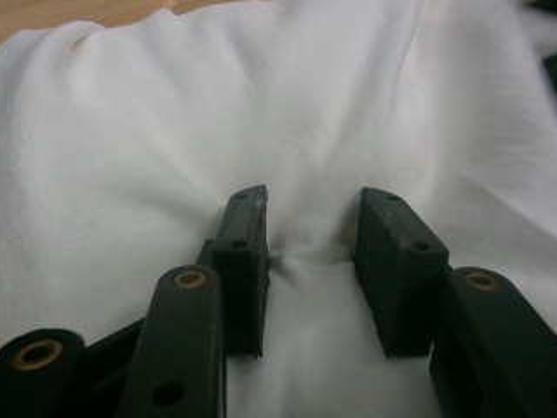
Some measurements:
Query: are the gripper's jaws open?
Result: yes, they're apart
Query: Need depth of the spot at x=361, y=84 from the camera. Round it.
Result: 0.13 m.
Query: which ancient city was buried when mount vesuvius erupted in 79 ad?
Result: pompeii was buried by the eruption, along with nearby herculaneum.
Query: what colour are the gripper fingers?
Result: black
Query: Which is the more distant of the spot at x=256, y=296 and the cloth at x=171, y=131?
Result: The cloth at x=171, y=131.
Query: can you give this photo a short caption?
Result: robot gripper over rumpled fabric
